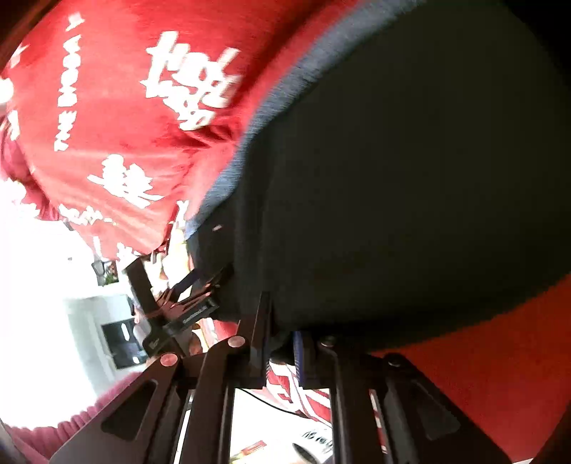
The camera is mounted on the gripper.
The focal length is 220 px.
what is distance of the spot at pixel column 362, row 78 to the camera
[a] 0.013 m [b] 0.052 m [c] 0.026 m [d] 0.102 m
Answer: [d]
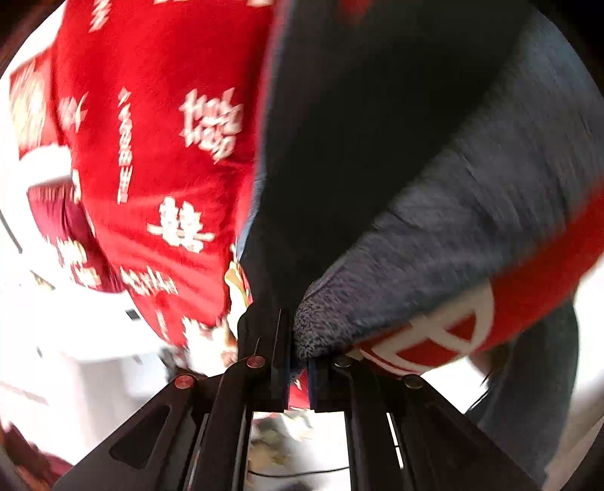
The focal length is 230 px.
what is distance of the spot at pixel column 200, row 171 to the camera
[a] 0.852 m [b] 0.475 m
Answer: [b]
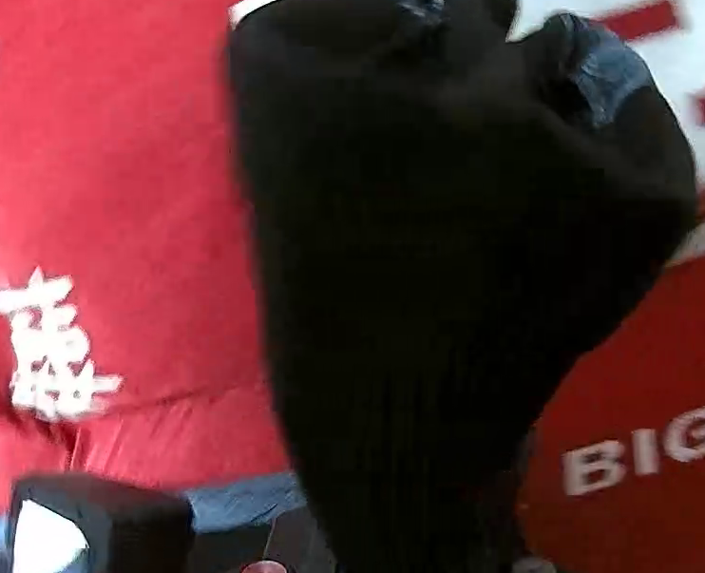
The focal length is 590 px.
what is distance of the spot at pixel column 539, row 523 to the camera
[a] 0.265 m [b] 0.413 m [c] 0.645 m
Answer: [a]
